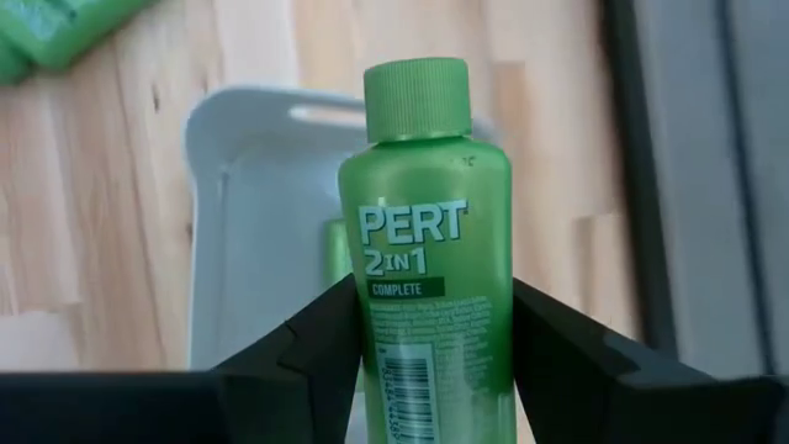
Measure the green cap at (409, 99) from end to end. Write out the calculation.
Physical size: about 2.2 cm
Edges: (366, 103), (469, 94)
Size in pixels = sqrt((469 - 366)^2 + (103 - 94)^2) = 103 px
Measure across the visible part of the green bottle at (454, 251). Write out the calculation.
Physical size: about 3.4 cm
Edges: (352, 253), (511, 250)
Size in pixels = sqrt((511 - 352)^2 + (253 - 250)^2) = 159 px
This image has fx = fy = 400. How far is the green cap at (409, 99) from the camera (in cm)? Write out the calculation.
Distance = focal length * physical size / size in pixels = 400 * 2.2 / 103 = 8.5 cm
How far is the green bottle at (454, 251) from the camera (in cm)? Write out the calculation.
Distance = focal length * physical size / size in pixels = 400 * 3.4 / 159 = 8.6 cm
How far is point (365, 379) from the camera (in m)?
0.093
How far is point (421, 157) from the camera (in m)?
0.079
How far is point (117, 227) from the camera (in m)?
0.218
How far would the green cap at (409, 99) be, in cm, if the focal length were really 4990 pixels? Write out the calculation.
Distance = focal length * physical size / size in pixels = 4990 * 2.2 / 103 = 106.6 cm
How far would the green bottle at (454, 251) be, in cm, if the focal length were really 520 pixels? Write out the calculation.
Distance = focal length * physical size / size in pixels = 520 * 3.4 / 159 = 11.1 cm
